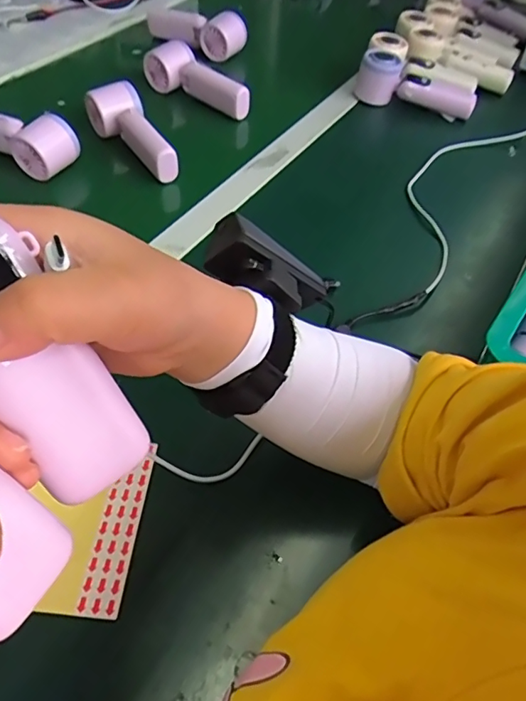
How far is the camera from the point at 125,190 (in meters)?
0.702

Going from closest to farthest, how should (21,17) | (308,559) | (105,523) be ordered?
(105,523), (308,559), (21,17)

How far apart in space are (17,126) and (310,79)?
929 millimetres

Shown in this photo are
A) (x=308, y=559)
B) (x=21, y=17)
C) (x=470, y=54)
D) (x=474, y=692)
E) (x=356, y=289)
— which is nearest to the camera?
(x=474, y=692)

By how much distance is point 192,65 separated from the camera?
0.707 metres

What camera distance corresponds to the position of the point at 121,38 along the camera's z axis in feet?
3.654

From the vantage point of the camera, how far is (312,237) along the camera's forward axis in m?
0.577

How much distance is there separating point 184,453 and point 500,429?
21.5 centimetres

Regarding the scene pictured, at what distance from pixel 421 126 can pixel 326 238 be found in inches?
12.14

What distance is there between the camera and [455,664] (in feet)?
0.655

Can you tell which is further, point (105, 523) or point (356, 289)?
point (356, 289)

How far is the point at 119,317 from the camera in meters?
0.176

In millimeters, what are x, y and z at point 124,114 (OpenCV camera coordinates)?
(-167, -282, 621)

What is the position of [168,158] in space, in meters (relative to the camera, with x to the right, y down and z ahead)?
(-0.109, -0.220, 0.593)

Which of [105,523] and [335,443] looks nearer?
[335,443]

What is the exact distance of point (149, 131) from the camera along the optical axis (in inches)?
23.87

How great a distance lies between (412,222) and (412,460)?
36.0 centimetres

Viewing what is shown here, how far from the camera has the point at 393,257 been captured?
0.561m

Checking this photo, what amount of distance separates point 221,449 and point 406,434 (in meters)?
0.137

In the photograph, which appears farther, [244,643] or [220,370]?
[244,643]

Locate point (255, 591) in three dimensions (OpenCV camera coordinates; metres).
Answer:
(-0.005, 0.156, 0.336)

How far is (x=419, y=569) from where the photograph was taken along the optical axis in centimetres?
24.2

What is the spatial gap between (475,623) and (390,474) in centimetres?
11.7
